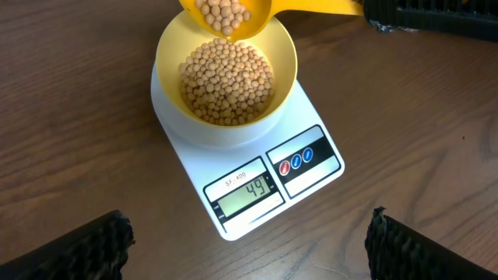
Along the gripper's forward direction, how far do the fingertips have left to the white scale located at (257, 179)? Use mm. Leave out the unit. Answer: 143
Along the gripper's forward direction, how far do the fingertips have left to the pale yellow bowl located at (226, 78)? Use mm. Leave out the unit. Answer: 167
If the jaws kept going straight ahead, would they pass within 40 mm of the white scale located at (257, 179)? (yes/no) Answer: no
Am I to the right of the pale yellow bowl located at (226, 78), meaning I should slide left? (yes/no) Answer: yes
Vertical misalignment, gripper frame, to the pale yellow bowl located at (226, 78): how much and which way? Use mm. Leave out the unit. Positive means up. Answer: 21
